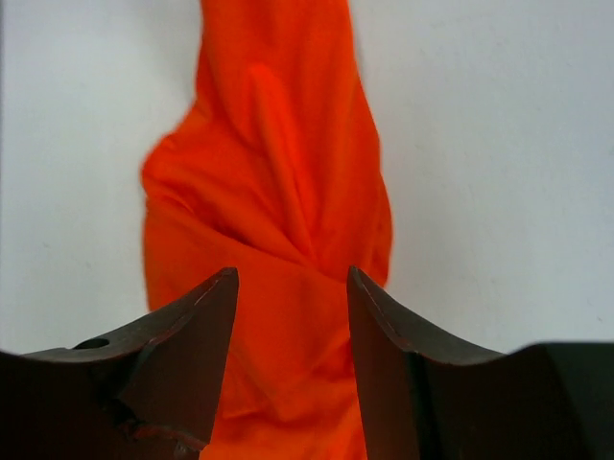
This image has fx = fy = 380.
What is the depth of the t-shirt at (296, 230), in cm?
30.2
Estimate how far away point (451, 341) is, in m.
0.079
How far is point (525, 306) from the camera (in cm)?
30.9
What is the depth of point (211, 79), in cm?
29.1
